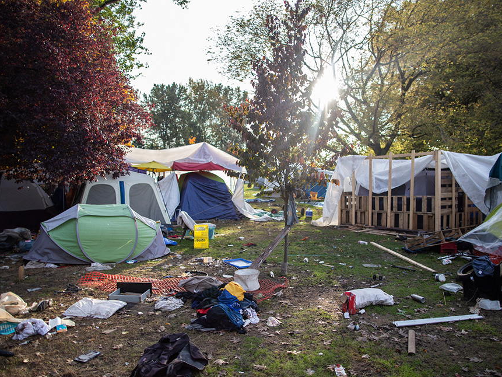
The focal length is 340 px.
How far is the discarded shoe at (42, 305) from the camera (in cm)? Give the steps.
Opposite edges: (30, 309), (53, 301)
Physical size parallel to the image plane ≈ 37.1 cm
Size in the image = √((53 − 30)² + (309 − 301)²) = 24 px
Distance = focal length × physical size / size in the image = 340 × 37.1 / 24 = 525.6 cm
